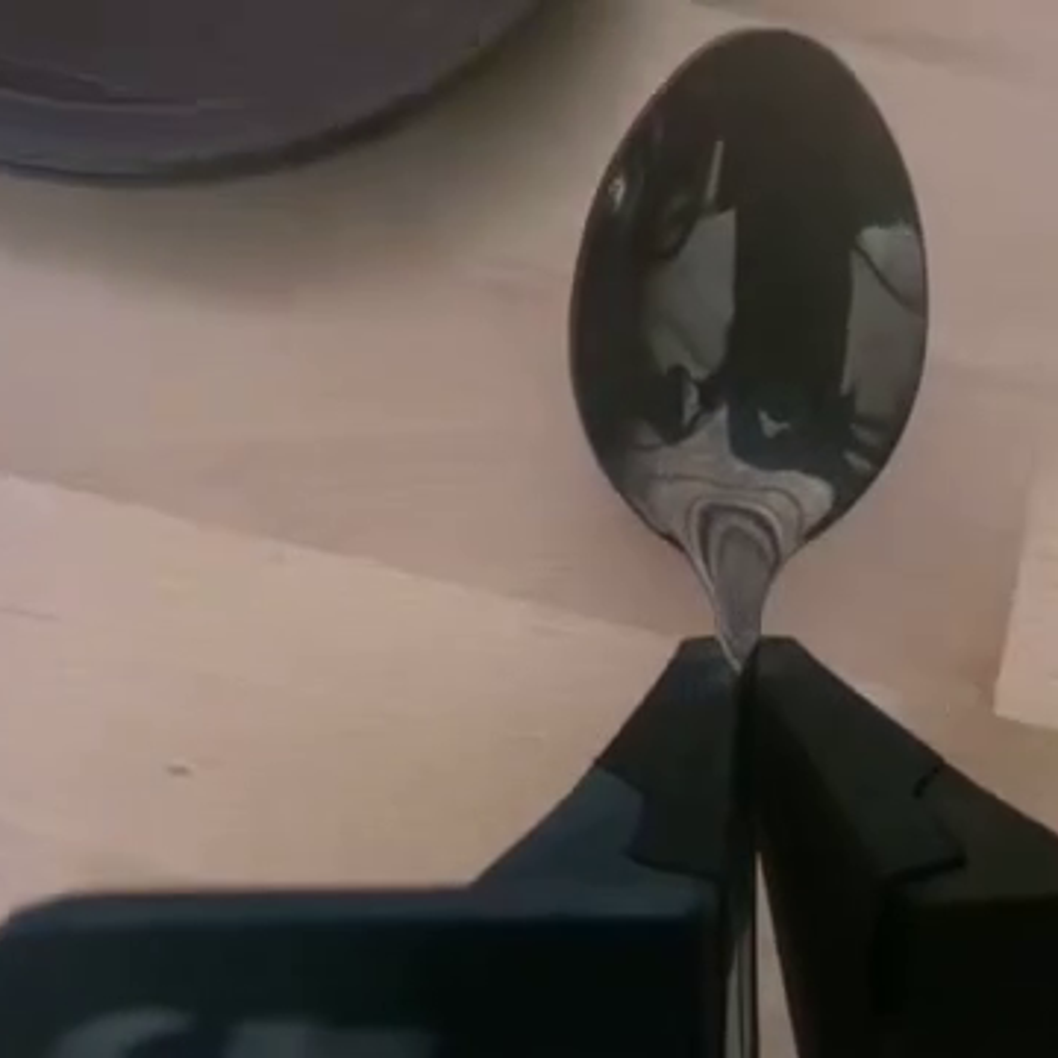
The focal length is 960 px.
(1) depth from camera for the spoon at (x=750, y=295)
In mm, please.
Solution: It's 107 mm away.
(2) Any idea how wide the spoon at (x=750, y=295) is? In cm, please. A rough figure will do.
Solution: It's about 4 cm across.
